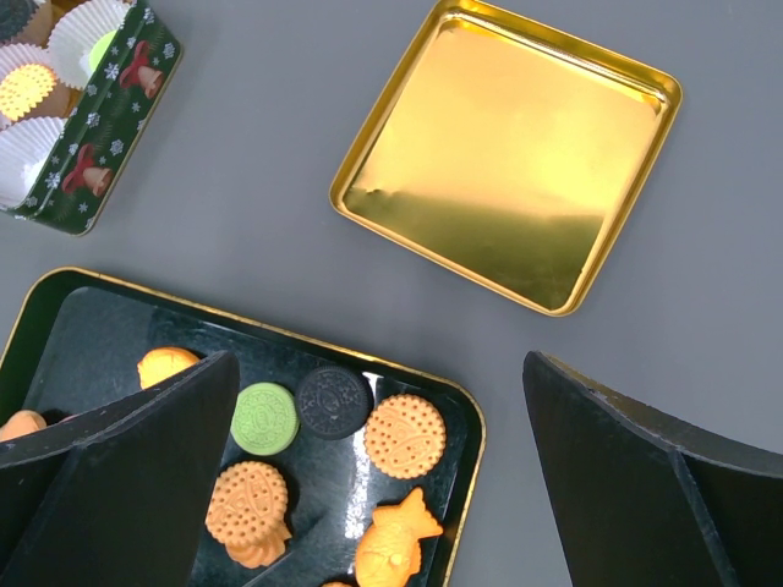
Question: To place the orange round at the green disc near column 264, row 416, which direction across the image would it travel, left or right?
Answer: Left

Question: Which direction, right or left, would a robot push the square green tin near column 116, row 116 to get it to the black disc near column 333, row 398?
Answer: Right

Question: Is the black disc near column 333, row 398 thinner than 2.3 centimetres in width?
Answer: No

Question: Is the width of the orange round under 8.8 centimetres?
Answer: Yes

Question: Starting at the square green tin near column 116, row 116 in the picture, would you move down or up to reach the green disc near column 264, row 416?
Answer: Down

